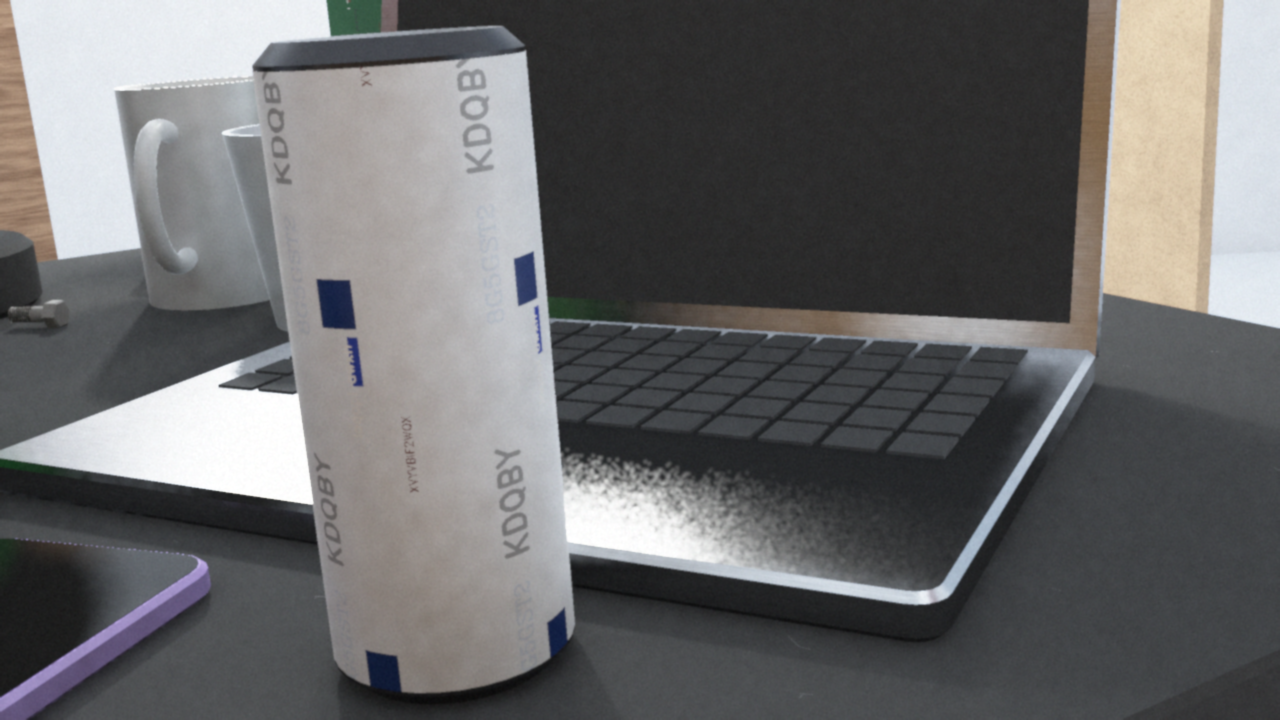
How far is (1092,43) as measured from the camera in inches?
17.54

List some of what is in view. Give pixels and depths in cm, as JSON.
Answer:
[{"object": "can", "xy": [421, 353], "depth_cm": 25.0}, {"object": "mug", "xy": [190, 191], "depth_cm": 65.0}]

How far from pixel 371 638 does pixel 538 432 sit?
2.12 inches

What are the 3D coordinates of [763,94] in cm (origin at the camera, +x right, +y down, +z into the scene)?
(4.6, -10.0, 49.9)

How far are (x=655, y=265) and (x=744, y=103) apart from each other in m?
0.07

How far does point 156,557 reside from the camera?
1.110 ft

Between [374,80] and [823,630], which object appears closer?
[374,80]

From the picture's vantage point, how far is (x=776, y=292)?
0.50m

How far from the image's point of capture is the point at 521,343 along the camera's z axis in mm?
262

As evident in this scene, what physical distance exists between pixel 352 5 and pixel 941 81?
344 millimetres

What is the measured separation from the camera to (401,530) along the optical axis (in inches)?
10.23

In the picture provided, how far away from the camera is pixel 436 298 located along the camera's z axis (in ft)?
0.81

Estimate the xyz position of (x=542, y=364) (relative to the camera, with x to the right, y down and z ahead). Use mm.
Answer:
(-20, 1, 270)

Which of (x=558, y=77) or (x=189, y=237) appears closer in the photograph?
(x=558, y=77)

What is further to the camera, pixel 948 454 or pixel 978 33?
pixel 978 33

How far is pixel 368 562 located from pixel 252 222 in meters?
0.36

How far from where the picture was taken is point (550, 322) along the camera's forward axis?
54.0 centimetres

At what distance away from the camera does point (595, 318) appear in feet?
1.76
